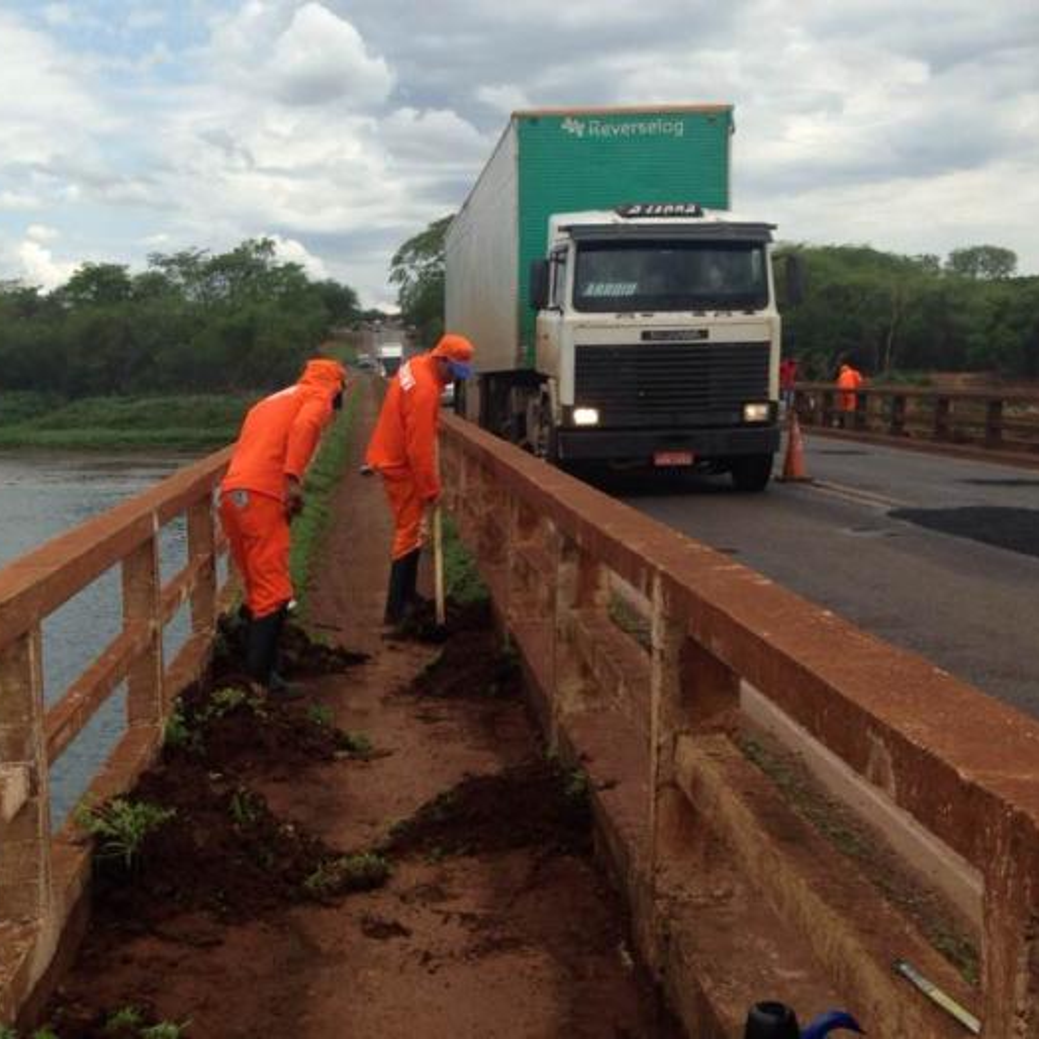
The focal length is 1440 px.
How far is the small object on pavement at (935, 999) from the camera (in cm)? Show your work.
Endpoints: (895, 963), (980, 1031)
Actual size ≈ 16.7 cm
Apparent size = √((980 − 895)² + (1031 − 963)²) = 109 px
Distance from the camera = focal length × actual size ÷ apparent size = 1440 × 16.7 ÷ 109 = 220.6 cm
